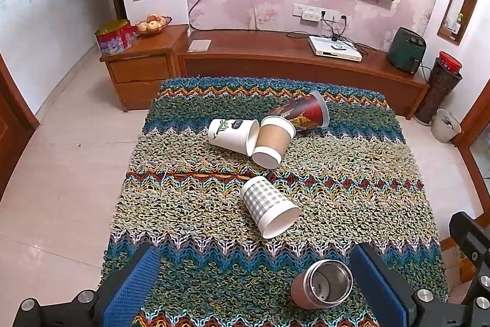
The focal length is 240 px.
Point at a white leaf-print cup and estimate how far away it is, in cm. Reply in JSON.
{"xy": [232, 136], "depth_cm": 43.8}
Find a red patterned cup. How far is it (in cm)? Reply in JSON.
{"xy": [302, 110], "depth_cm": 47.4}
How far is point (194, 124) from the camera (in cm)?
53.3
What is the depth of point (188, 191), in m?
0.439
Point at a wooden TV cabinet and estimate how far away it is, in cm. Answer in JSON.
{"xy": [290, 54], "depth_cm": 131.4}
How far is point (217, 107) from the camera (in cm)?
56.3
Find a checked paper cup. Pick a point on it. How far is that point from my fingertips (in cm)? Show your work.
Where the fingertips would meet: pixel (252, 240), depth ≈ 13.1 cm
Checked paper cup: pixel (269, 206), depth ≈ 35.3 cm
Forward = object depth − fingertip depth = 35.3 − 13.1 = 22.2 cm
Right of the fingertips ≈ 2.6 cm
Down from the fingertips ≈ 0.7 cm
Distance = √(forward² + right² + down²) = √(22.2² + 2.6² + 0.7²) = 22.4 cm
